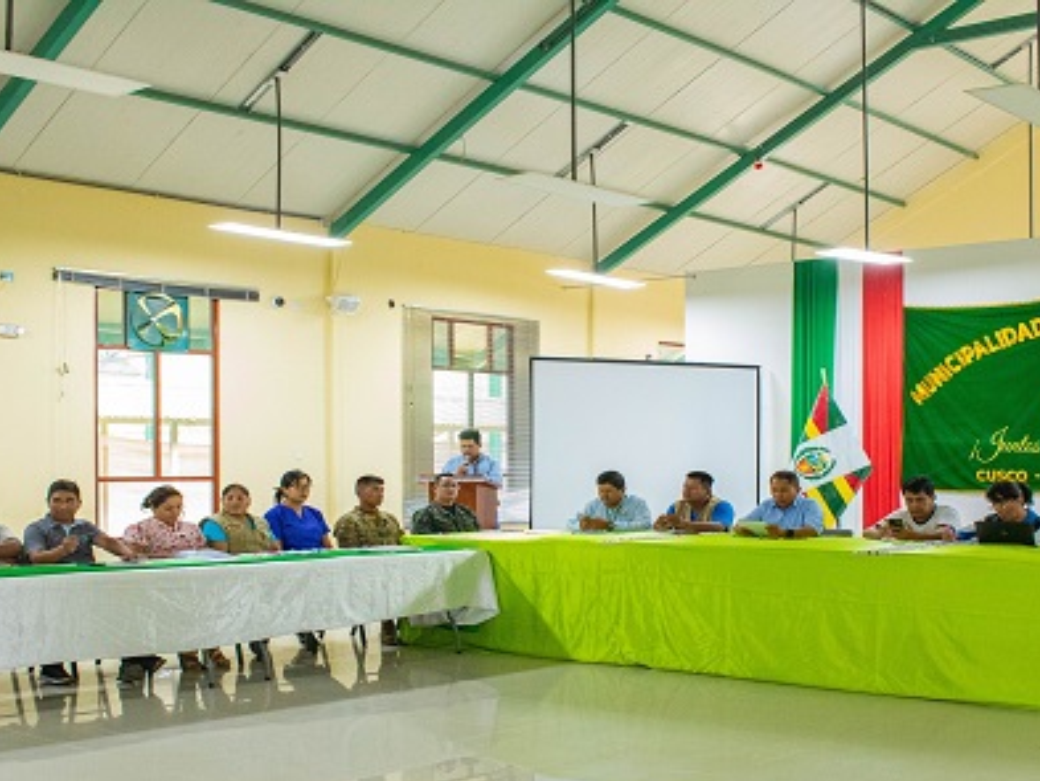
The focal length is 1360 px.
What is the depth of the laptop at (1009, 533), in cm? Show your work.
Opposite edges: (975, 531), (1035, 534)
Actual span ~ 26.5 cm
Apparent span = sqrt((1035 - 975)**2 + (534 - 531)**2) = 60 px
Depth = focal length * actual span / apparent span = 1360 * 26.5 / 60 = 600.7 cm
